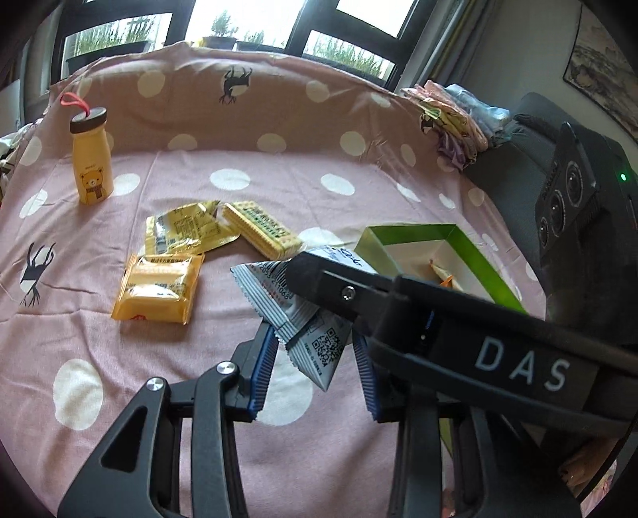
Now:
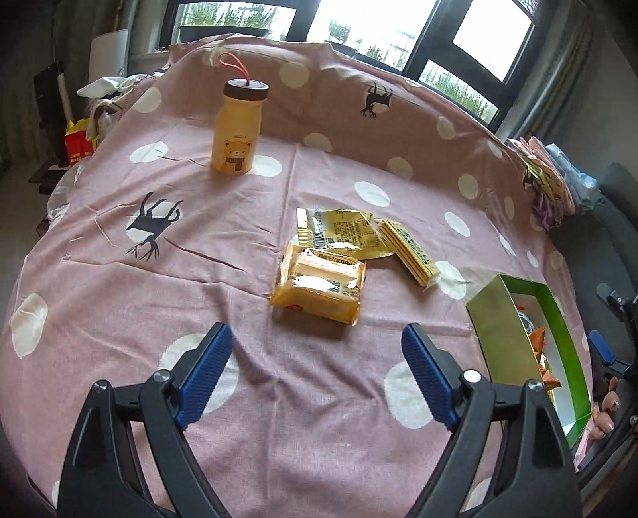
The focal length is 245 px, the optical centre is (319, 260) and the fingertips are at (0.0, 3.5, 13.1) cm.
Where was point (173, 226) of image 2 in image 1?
[47, 269]
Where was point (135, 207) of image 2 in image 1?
[23, 260]
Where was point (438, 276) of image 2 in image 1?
[300, 246]
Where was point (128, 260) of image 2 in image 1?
[21, 310]
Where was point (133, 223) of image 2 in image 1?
[23, 276]
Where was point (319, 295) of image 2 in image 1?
[148, 301]
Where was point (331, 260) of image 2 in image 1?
[162, 263]
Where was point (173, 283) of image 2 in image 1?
[52, 320]
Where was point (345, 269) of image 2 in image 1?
[174, 267]
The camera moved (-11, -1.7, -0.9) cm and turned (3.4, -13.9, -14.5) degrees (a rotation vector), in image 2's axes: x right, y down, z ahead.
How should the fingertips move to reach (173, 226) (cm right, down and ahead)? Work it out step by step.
In image 1: (47, 269)
Lens distortion: too large to triangulate
Depth by eye: about 22.8 cm
Right of the camera: about -15.8 cm
Down from the camera: about -3.7 cm
Offset = (right, down, depth) - fingertips = (-15.8, -3.7, 22.8) - (0.0, 3.5, 13.1) = (-15.8, -7.2, 9.7) cm
If I closed now, would that point be between the fingertips? no
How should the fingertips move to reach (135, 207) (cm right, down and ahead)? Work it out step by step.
In image 1: (23, 260)
Lens distortion: too large to triangulate
Depth by eye: about 22.7 cm
Right of the camera: about -22.1 cm
Down from the camera: about -6.5 cm
Offset = (right, down, depth) - fingertips = (-22.1, -6.5, 22.7) - (0.0, 3.5, 13.1) = (-22.1, -10.0, 9.6) cm
If I closed now, would that point be between the fingertips? no
